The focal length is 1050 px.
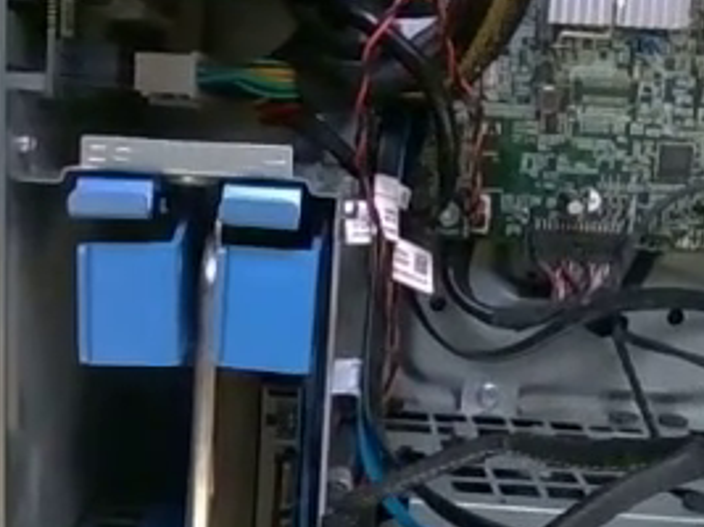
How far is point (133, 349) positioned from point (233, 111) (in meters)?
0.089

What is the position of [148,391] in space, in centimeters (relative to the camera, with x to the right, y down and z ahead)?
(-7.0, 4.4, 35.4)

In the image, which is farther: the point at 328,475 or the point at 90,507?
the point at 90,507

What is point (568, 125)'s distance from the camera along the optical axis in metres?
0.347

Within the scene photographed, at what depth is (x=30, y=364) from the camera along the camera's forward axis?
232mm

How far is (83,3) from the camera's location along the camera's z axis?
23.3 centimetres

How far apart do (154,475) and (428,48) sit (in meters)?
0.169

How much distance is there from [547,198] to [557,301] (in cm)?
3.4

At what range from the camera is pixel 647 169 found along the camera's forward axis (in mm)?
350

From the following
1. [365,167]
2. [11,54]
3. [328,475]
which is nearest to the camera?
[11,54]

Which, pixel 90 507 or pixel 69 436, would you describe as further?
pixel 90 507

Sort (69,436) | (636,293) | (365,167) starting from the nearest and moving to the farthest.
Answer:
(69,436) → (365,167) → (636,293)

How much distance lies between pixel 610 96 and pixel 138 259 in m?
0.190

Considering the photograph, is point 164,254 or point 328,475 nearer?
point 164,254

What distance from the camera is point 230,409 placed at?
228 millimetres

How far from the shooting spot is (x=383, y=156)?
1.001 feet

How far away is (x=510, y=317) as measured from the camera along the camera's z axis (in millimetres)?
348

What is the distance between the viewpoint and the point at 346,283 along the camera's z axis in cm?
29.6

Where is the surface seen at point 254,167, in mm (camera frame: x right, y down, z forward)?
(-20, -20, 213)

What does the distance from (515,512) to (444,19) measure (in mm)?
131

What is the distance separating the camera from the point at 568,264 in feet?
1.144

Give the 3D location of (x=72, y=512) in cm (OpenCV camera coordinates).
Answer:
(-7.7, 6.9, 28.3)
